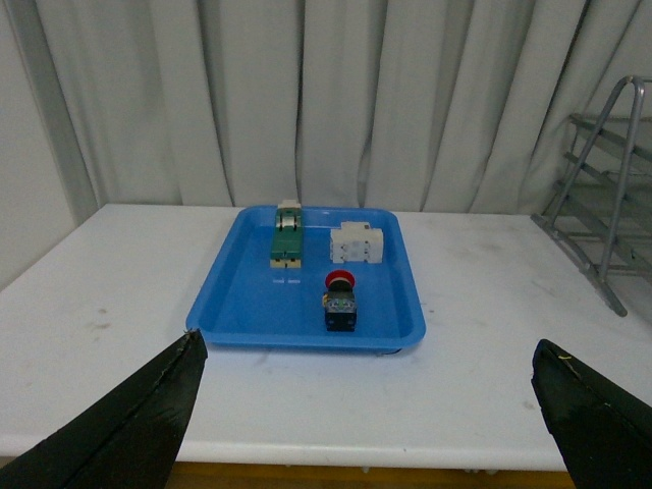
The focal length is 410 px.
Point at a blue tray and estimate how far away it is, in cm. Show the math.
Position in the image: (250, 303)
Edge pixels: (209, 273), (412, 282)
Span in pixels = sqrt((412 - 209)^2 + (282 - 273)^2) = 203 px
Real span: about 26.1 cm
Depth = focal length * real span / span in pixels = 410 * 26.1 / 203 = 52.7 cm
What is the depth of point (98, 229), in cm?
68.1
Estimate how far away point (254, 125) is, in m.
0.676
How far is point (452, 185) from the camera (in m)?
0.722
